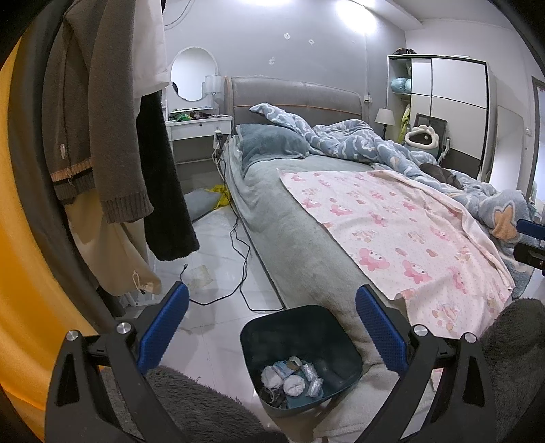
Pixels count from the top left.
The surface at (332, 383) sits 45.2 centimetres from the camera.
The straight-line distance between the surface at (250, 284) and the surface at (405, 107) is 317.3 centimetres.
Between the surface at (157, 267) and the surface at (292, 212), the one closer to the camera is the surface at (292, 212).
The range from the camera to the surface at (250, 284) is 90.4 centimetres.
